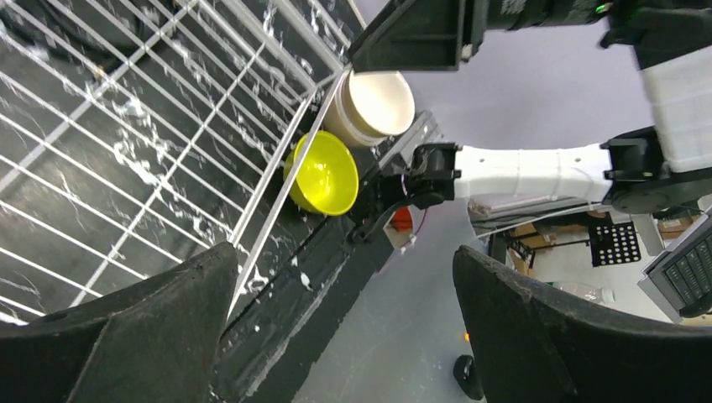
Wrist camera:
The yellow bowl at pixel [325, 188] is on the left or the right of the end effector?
Left.
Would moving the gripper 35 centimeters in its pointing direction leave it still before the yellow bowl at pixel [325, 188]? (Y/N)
N.
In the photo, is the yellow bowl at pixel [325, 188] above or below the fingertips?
Above.
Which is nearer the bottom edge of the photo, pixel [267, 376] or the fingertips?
Pixel [267, 376].
